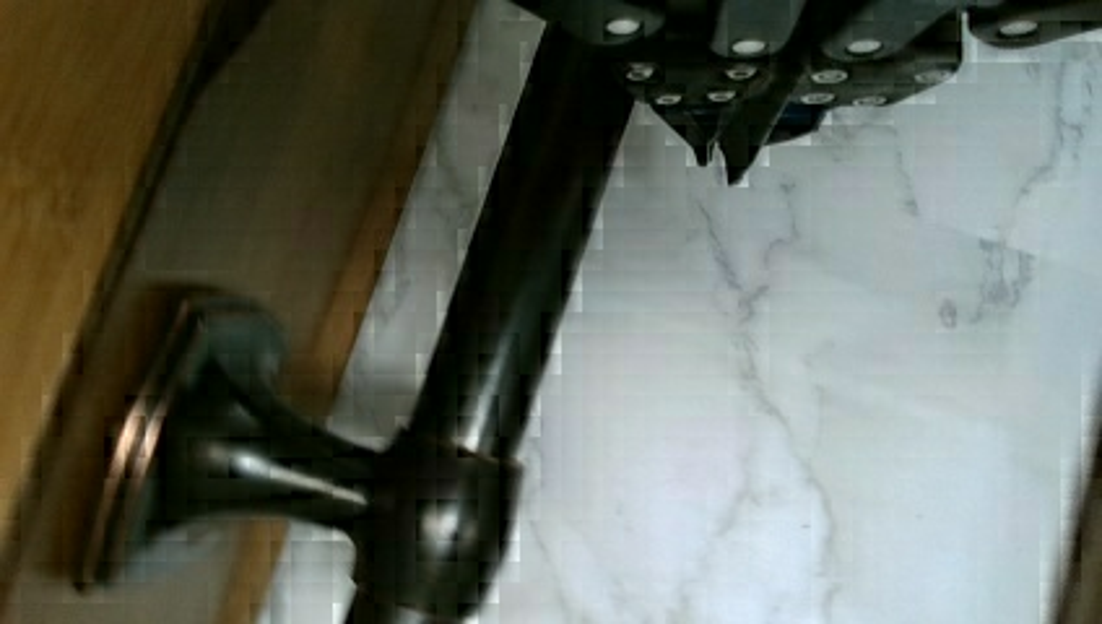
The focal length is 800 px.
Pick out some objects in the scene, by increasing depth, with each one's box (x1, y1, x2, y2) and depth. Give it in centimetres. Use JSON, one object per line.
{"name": "dark bronze handle", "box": [78, 29, 632, 624], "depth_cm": 13.1}
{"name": "wooden cabinet", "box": [0, 0, 473, 624], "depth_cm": 14.9}

